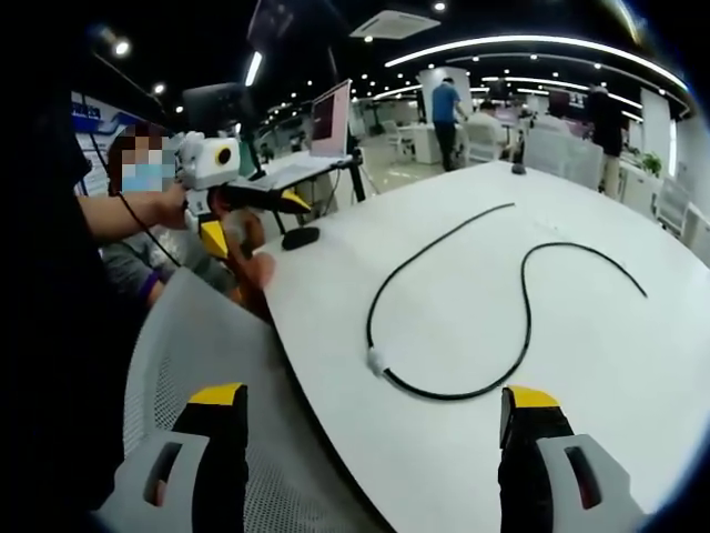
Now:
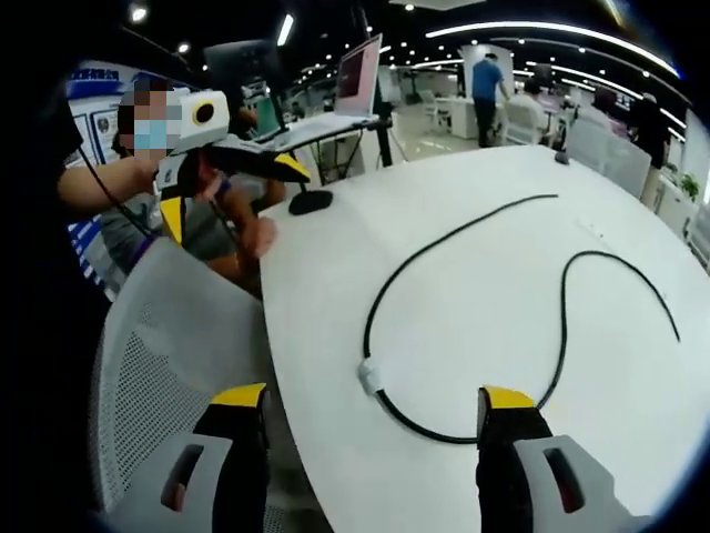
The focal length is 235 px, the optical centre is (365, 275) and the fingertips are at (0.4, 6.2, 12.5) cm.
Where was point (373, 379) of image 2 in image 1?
[380, 362]
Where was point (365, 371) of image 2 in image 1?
[372, 358]
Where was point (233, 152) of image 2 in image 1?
[244, 191]
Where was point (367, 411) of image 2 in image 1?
[379, 387]
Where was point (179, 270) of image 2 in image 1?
[199, 297]
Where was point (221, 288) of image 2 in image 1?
[236, 314]
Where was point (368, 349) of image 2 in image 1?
[371, 341]
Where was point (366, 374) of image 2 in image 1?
[374, 360]
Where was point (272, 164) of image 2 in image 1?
[279, 200]
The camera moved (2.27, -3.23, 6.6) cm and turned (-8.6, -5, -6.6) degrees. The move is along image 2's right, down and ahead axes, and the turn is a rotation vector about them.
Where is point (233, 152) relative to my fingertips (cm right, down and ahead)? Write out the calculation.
Same point in image 1: (244, 191)
Lens distortion: too large to triangulate
Depth ≈ 20.8 cm
Right of the camera ≈ -14.9 cm
Down from the camera ≈ -13.8 cm
From the fingertips = (right, down, depth) - fingertips = (-14.9, -13.8, 20.8) - (0.4, 6.2, 12.5) = (-15.3, -20.0, 8.3) cm
Between the fingers? no
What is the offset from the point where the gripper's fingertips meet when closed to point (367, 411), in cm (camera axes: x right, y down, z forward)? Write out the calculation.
Same point in image 1: (379, 387)
Lens distortion: too large to triangulate
Depth ≈ 18.8 cm
Right of the camera ≈ 0.2 cm
Down from the camera ≈ 12.4 cm
From the fingertips = (right, down, depth) - fingertips = (0.2, 12.4, 18.8) - (0.4, 6.2, 12.5) = (-0.2, 6.2, 6.3) cm
Between the fingers? no
